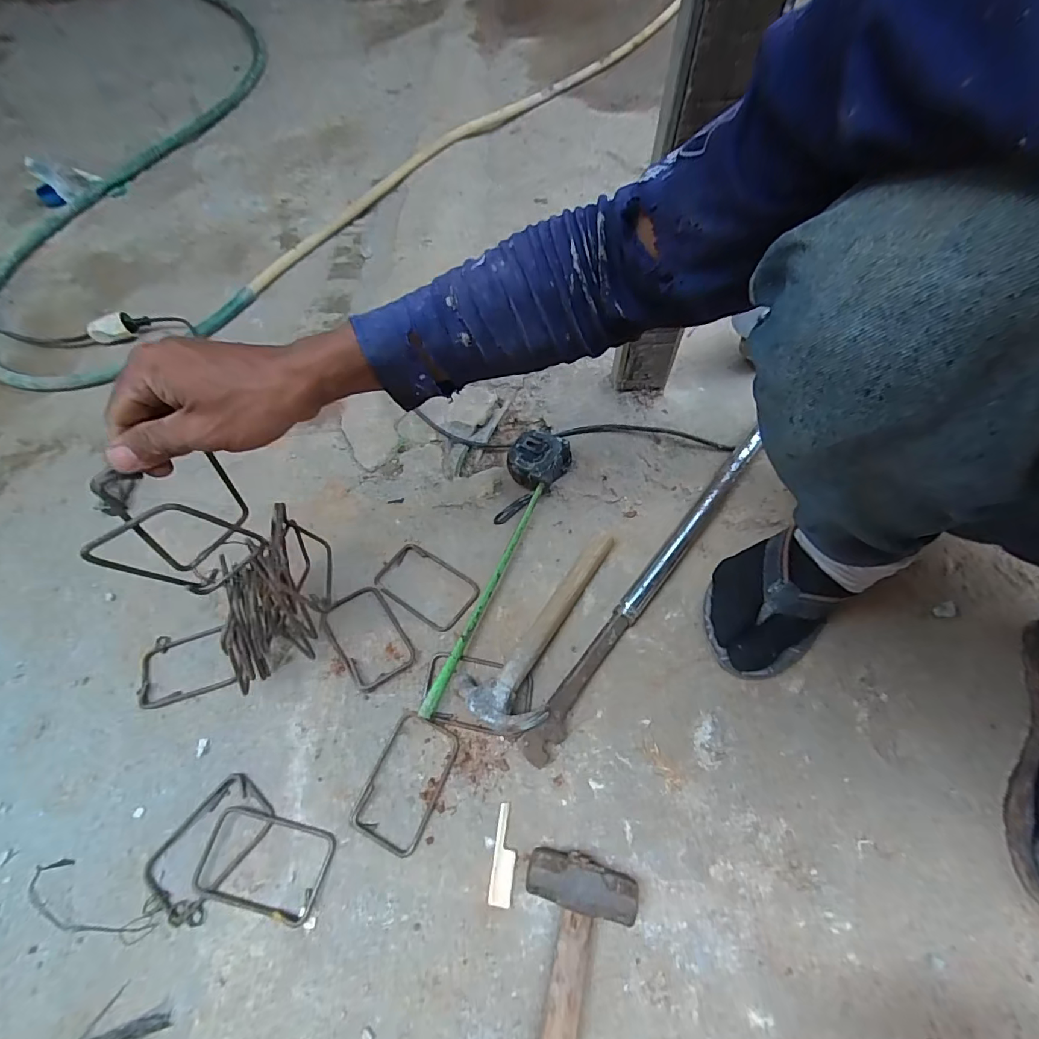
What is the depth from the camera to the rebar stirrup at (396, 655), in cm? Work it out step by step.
Edges: (340, 597), (392, 680)
Physical size parallel to the image plane ≈ 11.2 cm
Size in the image = √((392 - 340)² + (680 - 597)²) = 98 px
Focal length ≈ 480 px
Distance = focal length · physical size / size in the image = 480 · 11.2 / 98 = 54.9 cm
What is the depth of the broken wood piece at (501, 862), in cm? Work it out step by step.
Edges: (509, 804), (495, 907)
Physical size parallel to the image plane ≈ 9.9 cm
Size in the image = √((509 - 495)² + (907 - 804)²) = 104 px
Distance = focal length · physical size / size in the image = 480 · 9.9 / 104 = 45.7 cm
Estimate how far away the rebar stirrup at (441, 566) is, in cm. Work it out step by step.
Edges: (386, 561), (465, 615)
Physical size parallel to the image plane ≈ 11.5 cm
Size in the image = √((465 - 386)² + (615 - 561)²) = 96 px
Distance = focal length · physical size / size in the image = 480 · 11.5 / 96 = 57.5 cm
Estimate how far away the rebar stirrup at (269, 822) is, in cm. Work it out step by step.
Edges: (205, 845), (324, 884)
Physical size parallel to the image plane ≈ 11.8 cm
Size in the image = √((324 - 205)² + (884 - 845)²) = 125 px
Distance = focal length · physical size / size in the image = 480 · 11.8 / 125 = 45.3 cm
